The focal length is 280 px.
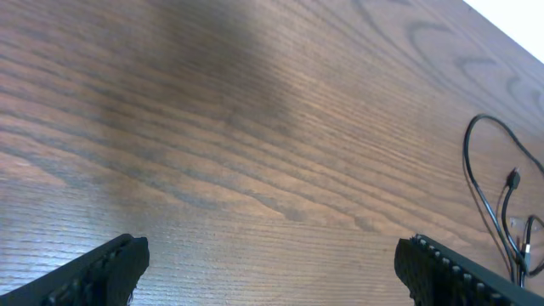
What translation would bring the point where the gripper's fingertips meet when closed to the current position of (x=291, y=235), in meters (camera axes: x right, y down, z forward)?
(0.017, 0.039, 0.149)

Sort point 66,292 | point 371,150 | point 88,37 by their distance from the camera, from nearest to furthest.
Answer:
point 66,292, point 88,37, point 371,150

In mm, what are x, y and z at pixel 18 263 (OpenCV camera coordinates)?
(-150, 65, 161)

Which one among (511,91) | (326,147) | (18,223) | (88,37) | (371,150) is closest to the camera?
(18,223)

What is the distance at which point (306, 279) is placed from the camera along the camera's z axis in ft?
0.811

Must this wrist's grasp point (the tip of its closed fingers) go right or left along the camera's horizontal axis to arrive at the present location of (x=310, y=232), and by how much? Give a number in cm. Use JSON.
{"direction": "right", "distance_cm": 3.4}

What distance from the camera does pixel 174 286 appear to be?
0.198m

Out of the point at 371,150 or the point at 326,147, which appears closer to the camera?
the point at 326,147

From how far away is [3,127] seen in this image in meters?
0.163

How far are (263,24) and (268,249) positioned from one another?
0.198m

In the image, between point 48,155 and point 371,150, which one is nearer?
point 48,155

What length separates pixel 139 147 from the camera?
0.195m

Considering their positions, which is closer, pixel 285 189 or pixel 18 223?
pixel 18 223

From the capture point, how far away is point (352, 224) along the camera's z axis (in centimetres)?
27.6

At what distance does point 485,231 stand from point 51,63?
0.515 meters

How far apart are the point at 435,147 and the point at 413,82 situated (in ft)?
0.285

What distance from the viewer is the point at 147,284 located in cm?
19.0

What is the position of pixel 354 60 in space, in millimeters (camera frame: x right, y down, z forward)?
(85, -99, 295)

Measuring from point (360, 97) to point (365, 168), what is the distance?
7.6 centimetres

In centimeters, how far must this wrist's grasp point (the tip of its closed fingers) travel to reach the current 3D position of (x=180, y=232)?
12.9

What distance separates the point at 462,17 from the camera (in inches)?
15.73

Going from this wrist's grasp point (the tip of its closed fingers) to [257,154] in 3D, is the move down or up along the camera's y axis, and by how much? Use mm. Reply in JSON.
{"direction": "up", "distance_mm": 33}

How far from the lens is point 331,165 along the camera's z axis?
0.269 metres

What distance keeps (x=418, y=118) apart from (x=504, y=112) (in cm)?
21.5

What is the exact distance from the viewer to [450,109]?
0.366 meters

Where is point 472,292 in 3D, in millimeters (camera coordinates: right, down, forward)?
(47, 33, 65)

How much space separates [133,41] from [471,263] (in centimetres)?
22.8
